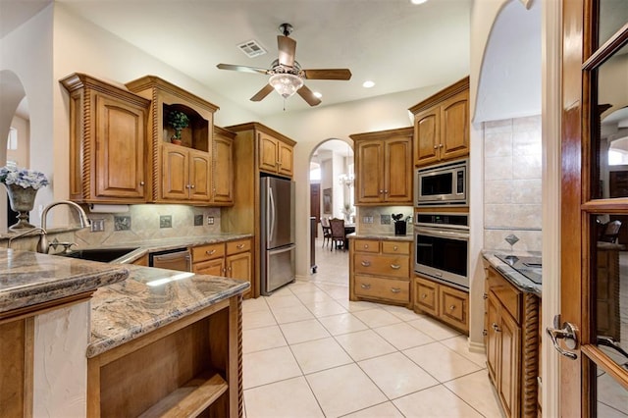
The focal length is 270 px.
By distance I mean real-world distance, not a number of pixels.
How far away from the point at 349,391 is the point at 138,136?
116 inches

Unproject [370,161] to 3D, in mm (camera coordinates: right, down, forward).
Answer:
(787, -663, 3785)

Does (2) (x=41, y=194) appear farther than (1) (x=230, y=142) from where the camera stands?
No

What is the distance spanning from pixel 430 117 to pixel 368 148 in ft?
3.25

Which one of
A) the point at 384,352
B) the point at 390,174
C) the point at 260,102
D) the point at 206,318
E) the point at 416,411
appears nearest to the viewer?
the point at 206,318

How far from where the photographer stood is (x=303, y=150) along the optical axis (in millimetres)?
4809

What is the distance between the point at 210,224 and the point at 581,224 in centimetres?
398

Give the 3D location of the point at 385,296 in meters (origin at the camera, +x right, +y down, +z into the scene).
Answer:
(0.90, 1.11, 3.43)

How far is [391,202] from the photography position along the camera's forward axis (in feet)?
11.9

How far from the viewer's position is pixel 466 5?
239cm

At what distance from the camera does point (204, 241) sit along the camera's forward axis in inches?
124

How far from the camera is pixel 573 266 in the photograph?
0.72 meters

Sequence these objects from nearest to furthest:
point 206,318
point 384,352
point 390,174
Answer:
point 206,318 < point 384,352 < point 390,174

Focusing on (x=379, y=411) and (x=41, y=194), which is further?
(x=41, y=194)

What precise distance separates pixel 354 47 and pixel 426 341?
3.15m

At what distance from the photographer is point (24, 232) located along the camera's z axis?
1.50m

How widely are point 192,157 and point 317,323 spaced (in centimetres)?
240

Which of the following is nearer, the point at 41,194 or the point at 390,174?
the point at 41,194

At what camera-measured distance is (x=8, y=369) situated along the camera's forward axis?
0.46 meters

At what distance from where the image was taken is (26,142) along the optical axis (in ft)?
15.8

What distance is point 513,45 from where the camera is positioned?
162 centimetres

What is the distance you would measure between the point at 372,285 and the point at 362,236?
0.63m

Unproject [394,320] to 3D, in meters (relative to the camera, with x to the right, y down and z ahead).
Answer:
(0.90, 1.24, 3.01)
